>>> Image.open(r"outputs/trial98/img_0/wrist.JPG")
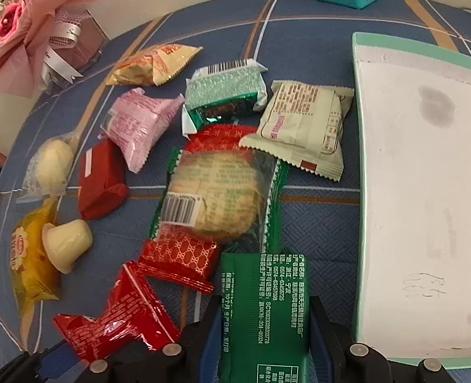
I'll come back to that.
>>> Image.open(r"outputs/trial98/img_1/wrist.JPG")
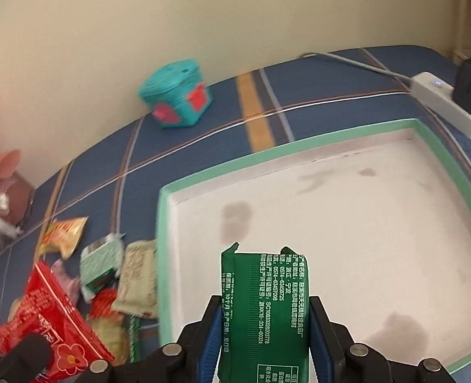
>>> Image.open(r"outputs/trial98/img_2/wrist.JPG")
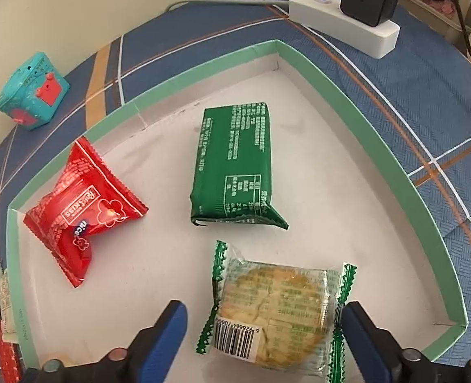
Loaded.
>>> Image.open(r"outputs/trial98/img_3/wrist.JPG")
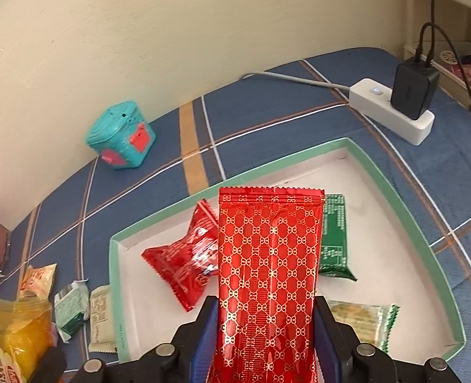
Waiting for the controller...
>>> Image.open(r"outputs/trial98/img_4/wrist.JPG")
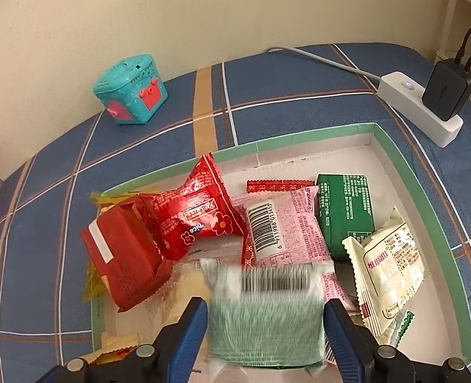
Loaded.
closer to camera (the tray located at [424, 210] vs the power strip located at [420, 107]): The tray.
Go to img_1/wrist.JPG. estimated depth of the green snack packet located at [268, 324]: 97 millimeters.
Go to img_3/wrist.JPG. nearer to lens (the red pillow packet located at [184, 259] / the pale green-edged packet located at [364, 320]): The pale green-edged packet.
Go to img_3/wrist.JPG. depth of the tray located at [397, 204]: 191 millimeters.
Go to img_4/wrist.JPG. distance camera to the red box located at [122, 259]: 151 millimeters.
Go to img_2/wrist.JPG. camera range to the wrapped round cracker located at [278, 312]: 101 millimeters.
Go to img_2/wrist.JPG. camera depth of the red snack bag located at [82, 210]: 134 millimeters.
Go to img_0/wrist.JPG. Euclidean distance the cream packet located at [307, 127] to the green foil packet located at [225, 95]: 65 millimeters.
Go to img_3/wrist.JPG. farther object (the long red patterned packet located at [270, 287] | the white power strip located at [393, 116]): The white power strip.
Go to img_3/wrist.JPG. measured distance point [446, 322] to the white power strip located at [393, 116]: 237 millimeters.
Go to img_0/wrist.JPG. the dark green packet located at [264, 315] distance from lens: 102 millimeters.
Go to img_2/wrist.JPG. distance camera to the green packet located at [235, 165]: 131 millimeters.
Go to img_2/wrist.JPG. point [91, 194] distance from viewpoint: 140 millimeters.
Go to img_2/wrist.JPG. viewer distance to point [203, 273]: 138 millimeters.
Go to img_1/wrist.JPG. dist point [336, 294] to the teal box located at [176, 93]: 306 millimeters.
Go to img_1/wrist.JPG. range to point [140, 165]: 352 millimeters.
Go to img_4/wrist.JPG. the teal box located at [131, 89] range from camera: 295 millimeters.
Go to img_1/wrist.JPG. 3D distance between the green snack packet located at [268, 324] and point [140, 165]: 313 millimeters.
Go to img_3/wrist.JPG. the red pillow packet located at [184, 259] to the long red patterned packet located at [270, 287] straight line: 108 millimeters.
